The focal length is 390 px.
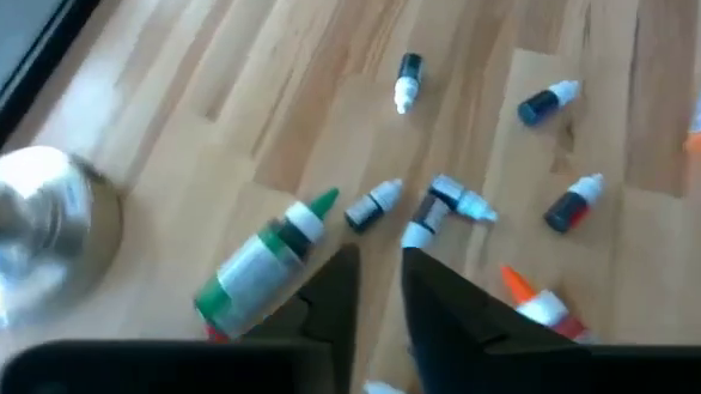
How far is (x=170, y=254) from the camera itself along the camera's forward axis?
0.964 feet

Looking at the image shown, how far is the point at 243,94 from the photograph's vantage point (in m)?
0.339

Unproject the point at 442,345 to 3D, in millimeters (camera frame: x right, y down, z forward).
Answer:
(18, 29, 75)

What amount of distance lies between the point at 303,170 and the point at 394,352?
0.149 metres

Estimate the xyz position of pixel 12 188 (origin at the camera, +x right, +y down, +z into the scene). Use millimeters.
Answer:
(-241, -6, 273)

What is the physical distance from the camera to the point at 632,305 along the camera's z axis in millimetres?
244

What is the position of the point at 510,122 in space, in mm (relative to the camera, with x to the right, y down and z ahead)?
(124, -58, 300)

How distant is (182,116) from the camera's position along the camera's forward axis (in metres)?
0.338

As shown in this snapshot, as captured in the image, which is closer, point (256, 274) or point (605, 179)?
point (256, 274)

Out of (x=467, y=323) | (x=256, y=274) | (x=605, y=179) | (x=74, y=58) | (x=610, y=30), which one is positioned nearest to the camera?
(x=467, y=323)

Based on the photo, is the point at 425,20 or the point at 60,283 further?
the point at 425,20

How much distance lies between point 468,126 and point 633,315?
168 millimetres

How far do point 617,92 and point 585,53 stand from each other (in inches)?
1.70

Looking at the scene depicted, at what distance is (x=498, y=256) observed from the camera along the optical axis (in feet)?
0.869

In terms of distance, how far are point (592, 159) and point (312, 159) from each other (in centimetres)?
20.9

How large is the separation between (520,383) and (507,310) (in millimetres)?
21

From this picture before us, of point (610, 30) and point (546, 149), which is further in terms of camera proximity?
point (610, 30)

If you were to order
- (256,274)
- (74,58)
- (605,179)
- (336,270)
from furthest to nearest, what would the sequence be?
(74,58) → (605,179) → (256,274) → (336,270)

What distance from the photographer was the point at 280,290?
271mm

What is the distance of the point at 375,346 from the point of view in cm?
25.4

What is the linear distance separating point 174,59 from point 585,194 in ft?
1.189

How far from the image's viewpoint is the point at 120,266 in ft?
0.969

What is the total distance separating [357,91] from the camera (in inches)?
12.86
